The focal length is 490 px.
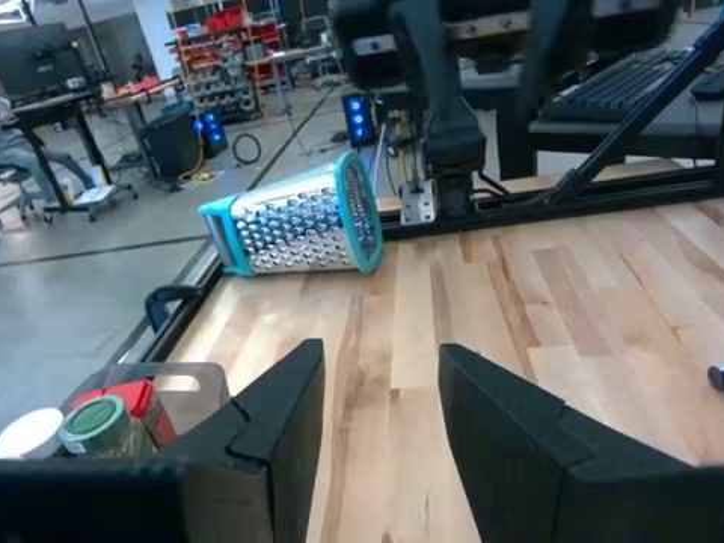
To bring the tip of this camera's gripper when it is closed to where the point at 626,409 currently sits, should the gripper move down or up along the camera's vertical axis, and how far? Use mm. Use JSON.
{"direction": "down", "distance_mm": 90}

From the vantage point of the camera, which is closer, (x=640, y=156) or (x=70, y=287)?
(x=640, y=156)

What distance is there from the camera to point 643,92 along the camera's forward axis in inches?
33.73

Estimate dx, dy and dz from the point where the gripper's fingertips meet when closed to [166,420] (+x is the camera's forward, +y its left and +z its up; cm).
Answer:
(29.8, 17.2, -10.7)

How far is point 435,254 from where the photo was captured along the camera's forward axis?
2.242 ft

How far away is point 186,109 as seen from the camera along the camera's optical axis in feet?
14.88

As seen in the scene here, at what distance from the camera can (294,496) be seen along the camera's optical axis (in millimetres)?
75

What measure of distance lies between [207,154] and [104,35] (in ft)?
4.54

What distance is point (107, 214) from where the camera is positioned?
412.0 centimetres

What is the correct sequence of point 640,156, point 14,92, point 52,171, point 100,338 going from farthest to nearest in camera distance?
point 52,171 > point 14,92 > point 100,338 > point 640,156

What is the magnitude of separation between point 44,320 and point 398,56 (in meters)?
2.96

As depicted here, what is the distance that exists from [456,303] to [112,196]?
14.852 ft

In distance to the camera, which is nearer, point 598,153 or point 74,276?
point 598,153

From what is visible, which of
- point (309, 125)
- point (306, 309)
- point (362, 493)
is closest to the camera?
point (362, 493)

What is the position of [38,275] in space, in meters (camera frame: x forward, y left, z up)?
(3.204, 2.210, -0.026)

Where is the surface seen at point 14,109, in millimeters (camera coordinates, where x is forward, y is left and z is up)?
(3455, 2565, 1196)

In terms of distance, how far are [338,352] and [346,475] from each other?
0.532 ft

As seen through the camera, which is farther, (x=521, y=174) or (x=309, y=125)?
(x=309, y=125)

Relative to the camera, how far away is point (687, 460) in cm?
35.1

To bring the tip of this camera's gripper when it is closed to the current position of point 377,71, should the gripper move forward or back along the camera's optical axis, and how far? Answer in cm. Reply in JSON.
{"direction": "forward", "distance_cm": 21.6}

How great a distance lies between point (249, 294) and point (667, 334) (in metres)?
0.49

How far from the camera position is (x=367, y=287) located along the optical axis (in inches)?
25.07

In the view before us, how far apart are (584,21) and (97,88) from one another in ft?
14.04

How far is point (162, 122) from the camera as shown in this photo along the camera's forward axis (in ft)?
14.06

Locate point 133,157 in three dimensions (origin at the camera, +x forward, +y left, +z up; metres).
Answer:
(4.554, 2.185, 1.087)

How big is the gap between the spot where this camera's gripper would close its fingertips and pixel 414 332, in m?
0.43

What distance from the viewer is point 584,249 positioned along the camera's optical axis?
2.054 feet
